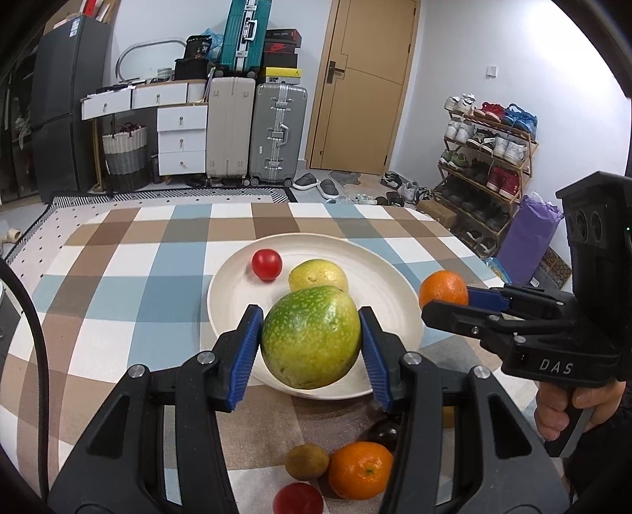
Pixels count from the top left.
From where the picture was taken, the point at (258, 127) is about 158 centimeters away.
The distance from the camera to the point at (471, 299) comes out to 17 centimeters.
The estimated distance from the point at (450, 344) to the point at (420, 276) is 13 centimeters.
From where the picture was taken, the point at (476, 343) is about 24 centimeters away.
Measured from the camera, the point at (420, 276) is 35 centimeters away.
